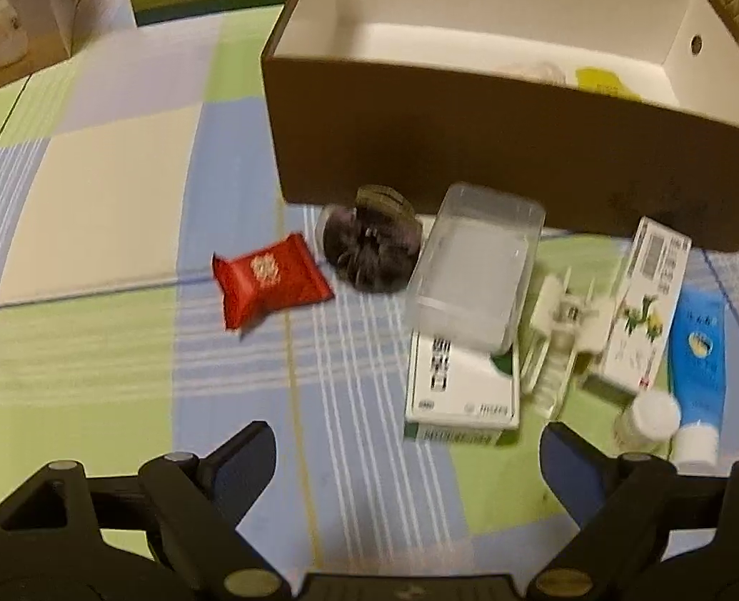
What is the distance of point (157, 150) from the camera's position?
38.0cm

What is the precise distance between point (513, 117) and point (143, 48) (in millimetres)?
391

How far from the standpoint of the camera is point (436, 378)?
25.7 centimetres

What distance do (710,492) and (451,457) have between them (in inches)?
7.81

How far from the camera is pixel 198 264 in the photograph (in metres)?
0.33

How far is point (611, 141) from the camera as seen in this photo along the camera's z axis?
26.9 cm

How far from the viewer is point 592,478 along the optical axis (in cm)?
9.7

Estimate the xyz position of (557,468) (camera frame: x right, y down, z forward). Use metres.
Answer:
(0.044, 0.040, 0.115)

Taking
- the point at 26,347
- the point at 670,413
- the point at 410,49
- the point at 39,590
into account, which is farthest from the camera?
the point at 410,49

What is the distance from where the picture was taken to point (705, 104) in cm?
37.0

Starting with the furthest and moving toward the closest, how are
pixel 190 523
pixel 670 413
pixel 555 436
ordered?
1. pixel 670 413
2. pixel 555 436
3. pixel 190 523

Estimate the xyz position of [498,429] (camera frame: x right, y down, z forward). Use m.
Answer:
(0.061, 0.062, 0.247)

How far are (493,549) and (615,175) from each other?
0.23 metres

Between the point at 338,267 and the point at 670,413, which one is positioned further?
the point at 338,267

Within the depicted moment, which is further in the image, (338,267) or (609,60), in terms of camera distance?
(609,60)

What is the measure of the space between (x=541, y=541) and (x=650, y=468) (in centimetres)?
18.5

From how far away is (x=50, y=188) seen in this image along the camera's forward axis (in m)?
0.36

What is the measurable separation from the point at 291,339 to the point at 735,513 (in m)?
0.26

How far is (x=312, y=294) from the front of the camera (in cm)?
30.7

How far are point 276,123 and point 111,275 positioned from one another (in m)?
0.15

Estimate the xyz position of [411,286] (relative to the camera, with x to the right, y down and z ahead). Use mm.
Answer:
(20, -7, 259)

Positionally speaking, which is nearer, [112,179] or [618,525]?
[618,525]

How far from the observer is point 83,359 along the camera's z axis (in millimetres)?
293
